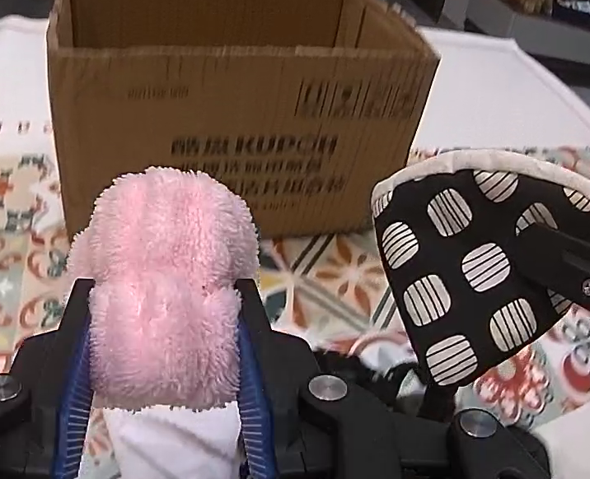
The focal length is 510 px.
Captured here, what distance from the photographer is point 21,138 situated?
1.282 feet

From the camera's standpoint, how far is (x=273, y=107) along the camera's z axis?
10.94 inches

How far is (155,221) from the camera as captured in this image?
0.340 feet

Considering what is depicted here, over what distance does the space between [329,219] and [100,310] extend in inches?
11.02

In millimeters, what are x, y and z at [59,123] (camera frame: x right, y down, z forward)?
(-125, -62, 245)

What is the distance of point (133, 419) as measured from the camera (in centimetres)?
25.0

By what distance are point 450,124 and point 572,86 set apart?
2.675 metres

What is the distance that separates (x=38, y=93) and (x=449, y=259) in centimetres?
43.3

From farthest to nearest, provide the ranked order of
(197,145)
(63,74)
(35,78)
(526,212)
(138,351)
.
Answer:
(35,78) → (197,145) → (63,74) → (526,212) → (138,351)

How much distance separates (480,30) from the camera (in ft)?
8.004

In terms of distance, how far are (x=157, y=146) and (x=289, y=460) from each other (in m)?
0.234

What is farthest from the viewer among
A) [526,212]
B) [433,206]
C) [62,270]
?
[62,270]

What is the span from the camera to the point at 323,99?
0.284m

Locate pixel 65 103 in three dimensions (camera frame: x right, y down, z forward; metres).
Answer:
(-0.118, -0.070, 0.237)

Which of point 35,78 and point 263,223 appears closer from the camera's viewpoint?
point 263,223

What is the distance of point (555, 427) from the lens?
30.6 cm

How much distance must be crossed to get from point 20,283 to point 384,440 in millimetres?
293

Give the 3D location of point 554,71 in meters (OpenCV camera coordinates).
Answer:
(1.524, -0.854, 2.499)

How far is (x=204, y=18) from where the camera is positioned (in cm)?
36.6

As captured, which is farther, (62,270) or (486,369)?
(62,270)

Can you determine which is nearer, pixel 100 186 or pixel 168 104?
pixel 168 104

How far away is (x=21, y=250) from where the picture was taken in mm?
313
